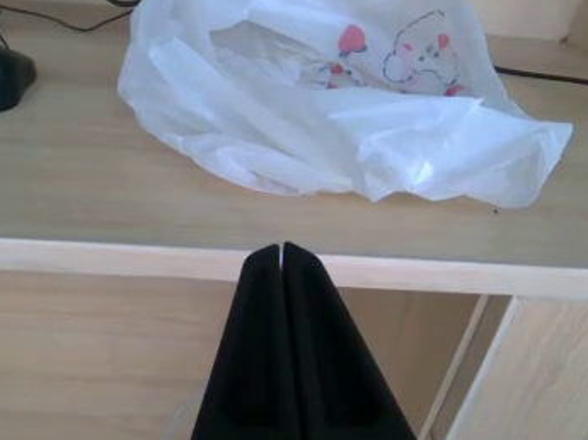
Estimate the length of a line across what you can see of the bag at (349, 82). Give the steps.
Actual size ≈ 24.4 cm
Endpoints: (121, 74), (503, 89)
Apparent size = sqrt((503 - 121)^2 + (89 - 74)^2) = 382 px
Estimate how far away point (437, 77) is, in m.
0.428
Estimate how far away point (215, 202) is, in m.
0.298
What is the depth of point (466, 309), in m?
0.314
